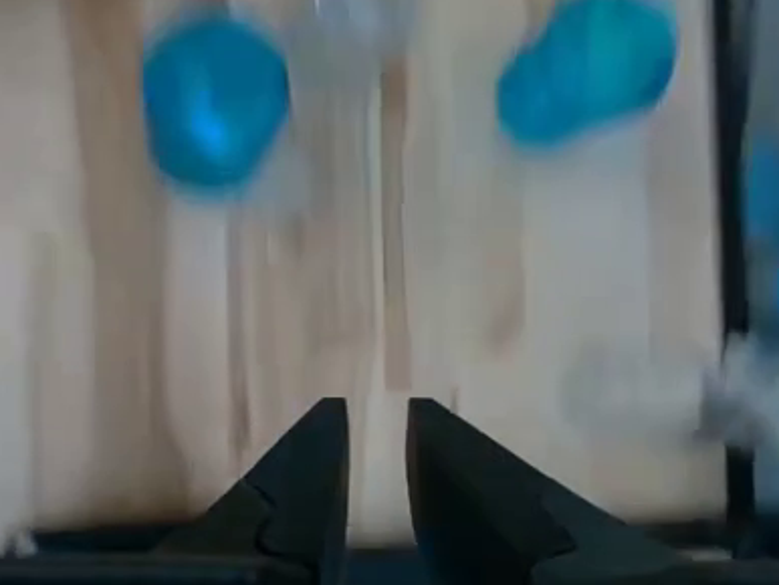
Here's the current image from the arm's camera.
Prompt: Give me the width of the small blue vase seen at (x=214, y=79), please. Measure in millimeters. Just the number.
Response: 59

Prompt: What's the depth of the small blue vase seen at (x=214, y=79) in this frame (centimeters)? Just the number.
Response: 26.4

